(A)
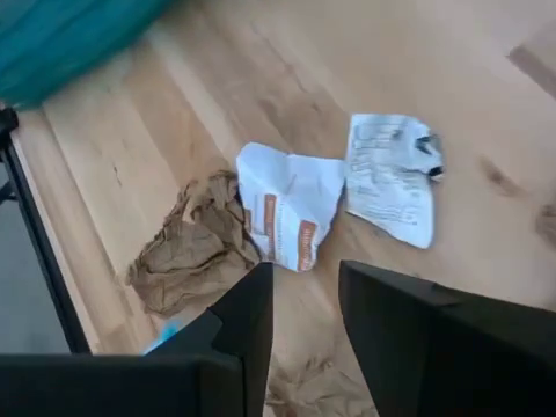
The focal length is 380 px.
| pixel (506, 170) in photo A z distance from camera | 21.5 centimetres |
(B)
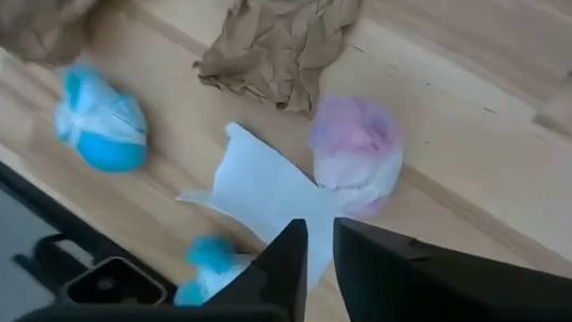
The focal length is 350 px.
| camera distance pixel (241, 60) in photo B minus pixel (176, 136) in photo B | -3.3 centimetres |
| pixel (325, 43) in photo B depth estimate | 16.6 centimetres |
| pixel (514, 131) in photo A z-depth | 21.7 centimetres |
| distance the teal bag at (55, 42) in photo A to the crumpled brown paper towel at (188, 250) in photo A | 23.2 centimetres |
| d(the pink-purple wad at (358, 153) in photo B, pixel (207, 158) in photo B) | 9.3 centimetres |
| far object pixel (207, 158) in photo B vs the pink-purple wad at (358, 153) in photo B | pixel (207, 158) in photo B |
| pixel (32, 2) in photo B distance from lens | 18.0 centimetres |
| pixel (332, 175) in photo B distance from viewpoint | 15.1 centimetres |
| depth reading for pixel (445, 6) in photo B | 15.8 centimetres |
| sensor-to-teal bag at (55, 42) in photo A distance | 32.3 centimetres |
